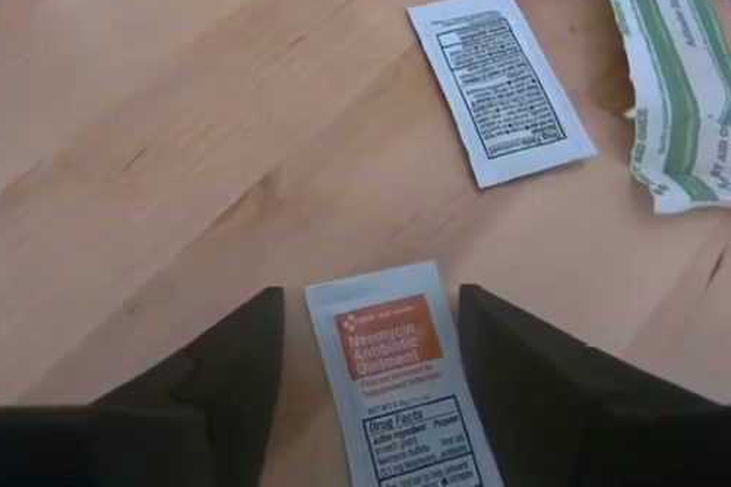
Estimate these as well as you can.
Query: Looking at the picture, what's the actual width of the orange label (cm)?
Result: Approx. 1.4 cm
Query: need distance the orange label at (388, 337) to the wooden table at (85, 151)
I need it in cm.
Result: Approx. 9.0 cm
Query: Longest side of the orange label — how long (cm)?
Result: Approx. 2.1 cm
